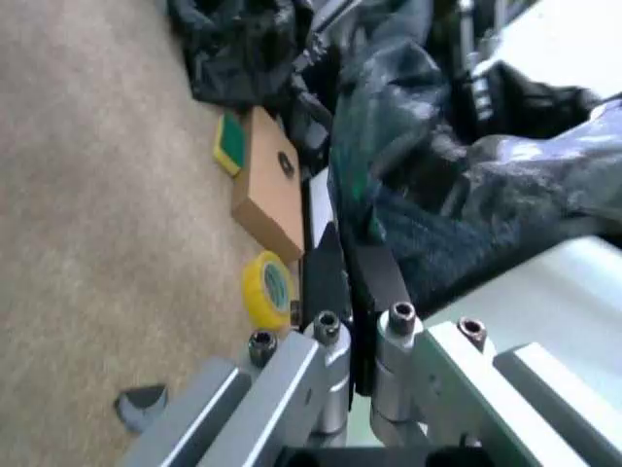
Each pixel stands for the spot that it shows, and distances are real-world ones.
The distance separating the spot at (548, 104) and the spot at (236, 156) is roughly 582 millimetres.
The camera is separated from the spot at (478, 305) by 539 millimetres.
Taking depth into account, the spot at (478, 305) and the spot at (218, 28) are 687 millimetres apart.
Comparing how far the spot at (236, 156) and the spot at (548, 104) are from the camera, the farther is the spot at (236, 156).
